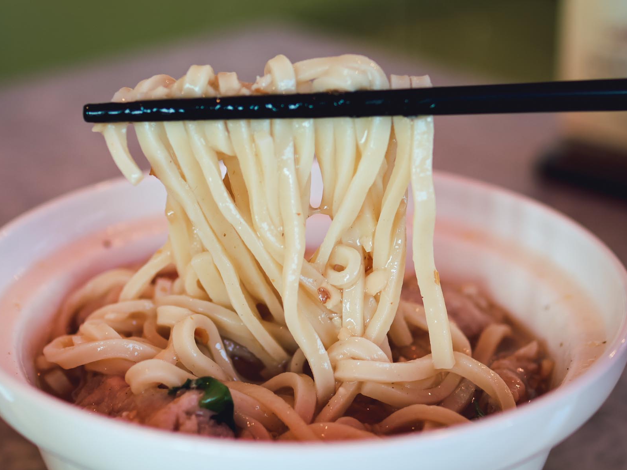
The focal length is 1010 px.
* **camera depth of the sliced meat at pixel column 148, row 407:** 29 cm
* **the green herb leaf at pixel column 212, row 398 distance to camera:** 29 cm
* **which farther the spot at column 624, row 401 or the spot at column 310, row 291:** The spot at column 624, row 401
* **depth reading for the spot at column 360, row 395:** 32 cm
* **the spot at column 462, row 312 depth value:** 36 cm
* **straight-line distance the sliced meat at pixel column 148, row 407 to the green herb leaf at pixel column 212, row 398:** 2 cm
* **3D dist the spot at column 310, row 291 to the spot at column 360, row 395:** 4 cm
